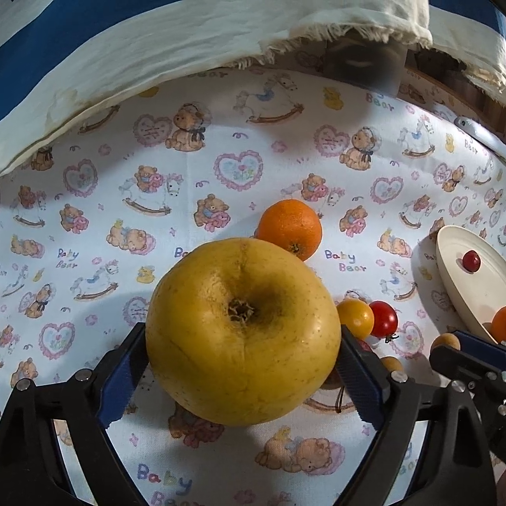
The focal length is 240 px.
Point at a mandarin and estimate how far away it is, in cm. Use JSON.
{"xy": [289, 224], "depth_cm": 16.7}
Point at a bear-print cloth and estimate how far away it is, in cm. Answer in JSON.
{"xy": [74, 238], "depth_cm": 19.6}
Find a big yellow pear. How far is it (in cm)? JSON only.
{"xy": [243, 332], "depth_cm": 7.7}
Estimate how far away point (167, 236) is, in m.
0.204
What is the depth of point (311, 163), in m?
0.166
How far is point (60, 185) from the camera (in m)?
0.158
